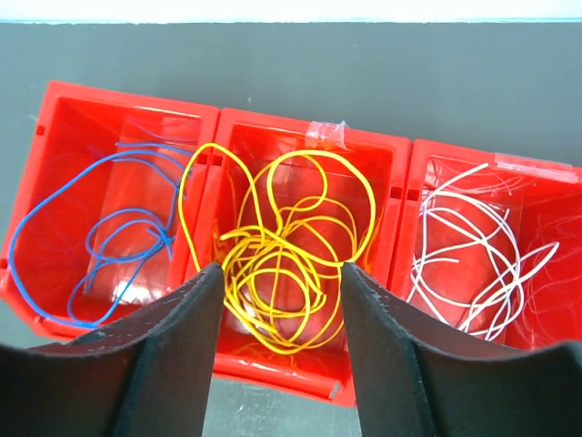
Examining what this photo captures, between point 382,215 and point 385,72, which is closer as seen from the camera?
point 382,215

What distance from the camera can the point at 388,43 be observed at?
0.304m

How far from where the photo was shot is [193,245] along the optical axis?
0.216 metres

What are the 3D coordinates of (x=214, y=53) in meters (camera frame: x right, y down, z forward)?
(-0.068, -0.149, 0.314)

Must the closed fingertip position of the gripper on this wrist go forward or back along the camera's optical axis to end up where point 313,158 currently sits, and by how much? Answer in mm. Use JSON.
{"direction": "forward", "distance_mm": 101}

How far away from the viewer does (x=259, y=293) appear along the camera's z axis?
0.284 meters

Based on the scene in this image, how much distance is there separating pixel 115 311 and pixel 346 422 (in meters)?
0.198

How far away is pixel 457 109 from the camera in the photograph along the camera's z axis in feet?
0.964

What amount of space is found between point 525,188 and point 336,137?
0.429 ft

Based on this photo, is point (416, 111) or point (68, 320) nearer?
point (68, 320)

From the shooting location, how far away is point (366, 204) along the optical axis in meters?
0.287

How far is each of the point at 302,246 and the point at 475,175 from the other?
0.133 m

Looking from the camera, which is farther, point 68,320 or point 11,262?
point 68,320

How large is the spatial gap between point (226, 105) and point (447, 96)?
0.187 m

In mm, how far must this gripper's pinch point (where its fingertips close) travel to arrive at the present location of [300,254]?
128

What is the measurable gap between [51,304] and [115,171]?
11.6 centimetres

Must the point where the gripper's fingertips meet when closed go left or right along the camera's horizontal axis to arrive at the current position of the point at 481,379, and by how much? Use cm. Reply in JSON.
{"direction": "right", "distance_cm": 2.8}

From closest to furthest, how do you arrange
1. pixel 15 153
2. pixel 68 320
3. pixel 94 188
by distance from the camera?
pixel 68 320 < pixel 94 188 < pixel 15 153

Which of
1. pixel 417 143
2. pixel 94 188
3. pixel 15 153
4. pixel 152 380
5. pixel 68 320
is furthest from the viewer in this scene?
pixel 15 153

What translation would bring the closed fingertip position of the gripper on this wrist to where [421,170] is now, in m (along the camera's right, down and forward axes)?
(0.082, -0.051, 0.065)

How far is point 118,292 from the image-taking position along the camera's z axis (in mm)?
292

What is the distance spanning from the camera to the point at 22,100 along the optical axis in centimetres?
32.1

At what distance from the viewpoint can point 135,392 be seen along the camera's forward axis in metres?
0.061

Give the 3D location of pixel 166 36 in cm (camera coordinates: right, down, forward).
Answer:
(-11.2, -16.6, 31.9)

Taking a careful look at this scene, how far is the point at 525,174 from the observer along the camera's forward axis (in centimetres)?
20.7

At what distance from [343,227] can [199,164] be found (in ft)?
0.408

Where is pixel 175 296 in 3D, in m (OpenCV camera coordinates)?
(-0.034, 0.022, 0.103)
